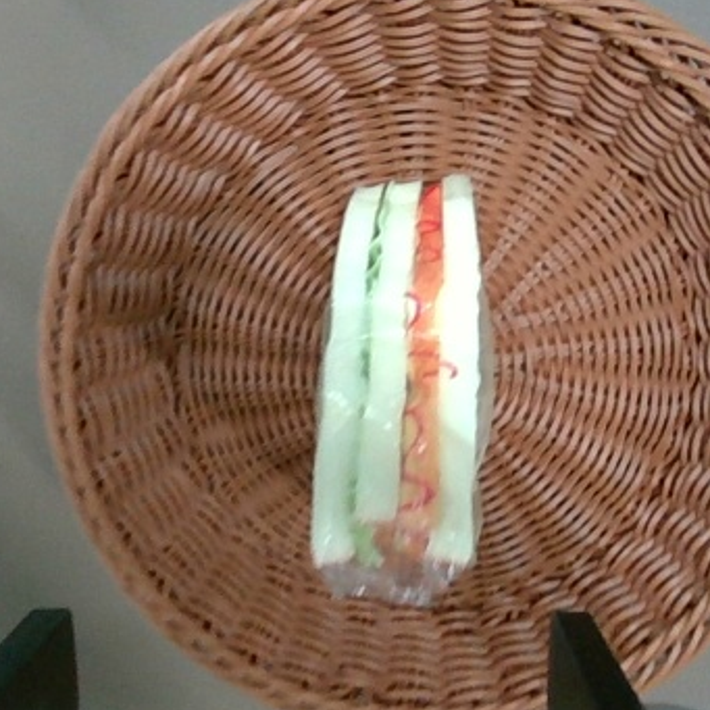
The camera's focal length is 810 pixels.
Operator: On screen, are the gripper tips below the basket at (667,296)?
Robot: yes
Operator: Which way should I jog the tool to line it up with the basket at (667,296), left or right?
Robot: right
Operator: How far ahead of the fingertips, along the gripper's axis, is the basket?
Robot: 171 millimeters
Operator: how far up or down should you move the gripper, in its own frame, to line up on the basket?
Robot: 52 millimeters up
